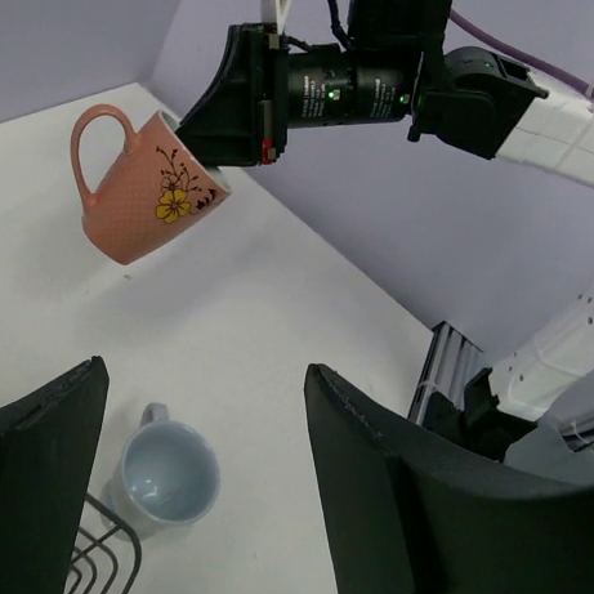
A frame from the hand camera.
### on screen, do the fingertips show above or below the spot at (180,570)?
above

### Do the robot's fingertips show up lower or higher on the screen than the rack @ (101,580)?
higher

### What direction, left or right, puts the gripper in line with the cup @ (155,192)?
left

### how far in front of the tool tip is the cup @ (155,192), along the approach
about 0.206 meters

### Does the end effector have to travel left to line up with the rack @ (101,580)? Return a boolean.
true

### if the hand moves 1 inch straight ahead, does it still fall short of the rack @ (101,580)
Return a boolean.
false

